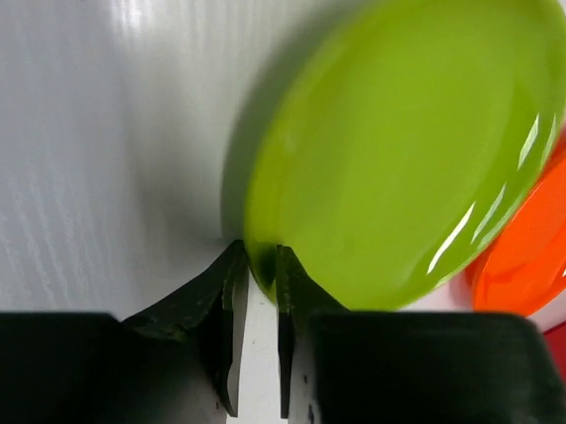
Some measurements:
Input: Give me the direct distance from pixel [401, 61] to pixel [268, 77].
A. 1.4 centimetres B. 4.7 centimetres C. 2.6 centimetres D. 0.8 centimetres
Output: B
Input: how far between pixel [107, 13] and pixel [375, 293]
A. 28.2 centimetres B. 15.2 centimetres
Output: B
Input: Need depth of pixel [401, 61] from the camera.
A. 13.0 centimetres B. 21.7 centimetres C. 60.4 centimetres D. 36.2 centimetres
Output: A
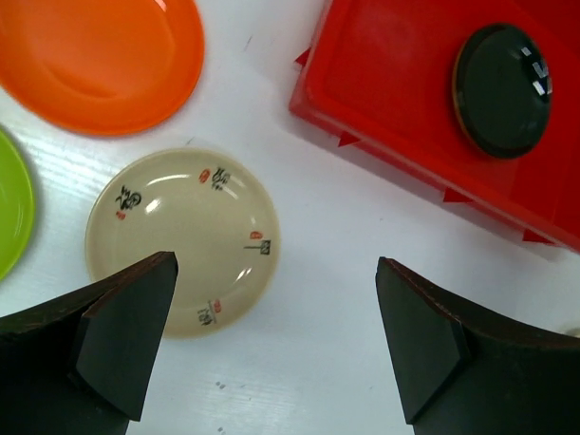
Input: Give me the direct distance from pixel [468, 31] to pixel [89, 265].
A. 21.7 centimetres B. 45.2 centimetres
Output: B
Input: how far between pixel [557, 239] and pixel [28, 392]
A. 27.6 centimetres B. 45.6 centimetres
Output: B
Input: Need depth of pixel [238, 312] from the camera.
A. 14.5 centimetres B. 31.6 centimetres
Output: B
